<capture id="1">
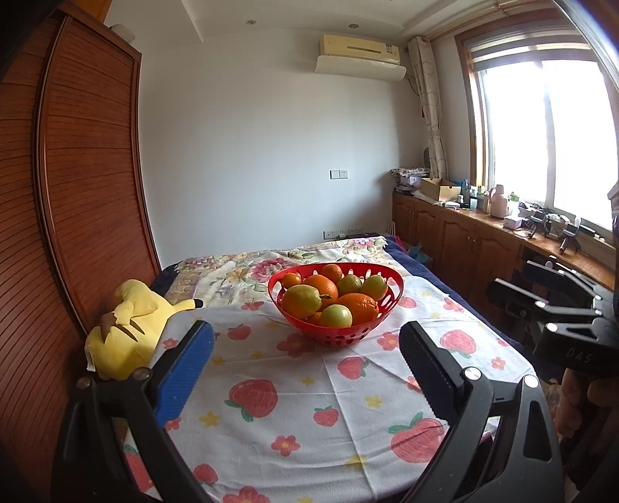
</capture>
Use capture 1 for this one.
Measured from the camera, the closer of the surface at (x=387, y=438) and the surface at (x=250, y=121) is the surface at (x=387, y=438).
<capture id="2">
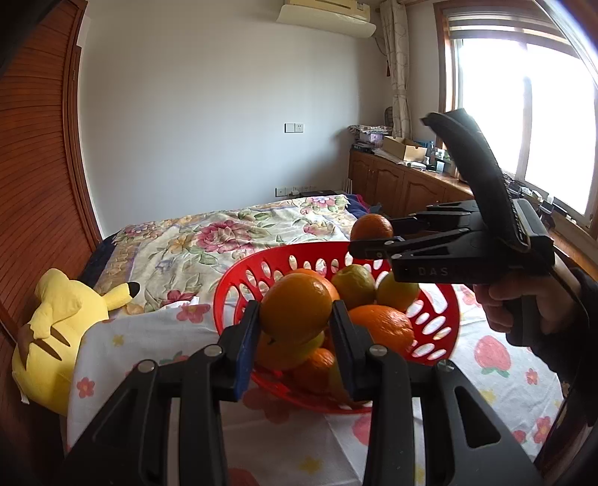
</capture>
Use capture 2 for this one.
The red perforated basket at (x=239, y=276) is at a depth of 0.243 m.
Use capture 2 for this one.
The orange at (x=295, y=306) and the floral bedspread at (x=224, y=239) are 0.975 m apart.
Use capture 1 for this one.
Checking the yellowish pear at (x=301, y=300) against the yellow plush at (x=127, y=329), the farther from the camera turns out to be the yellow plush.
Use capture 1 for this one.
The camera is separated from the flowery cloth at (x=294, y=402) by 0.298 m.
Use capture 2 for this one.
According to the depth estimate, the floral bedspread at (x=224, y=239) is 1.019 m from the camera.
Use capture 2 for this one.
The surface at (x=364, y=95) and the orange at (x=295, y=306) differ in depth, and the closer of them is the orange at (x=295, y=306).
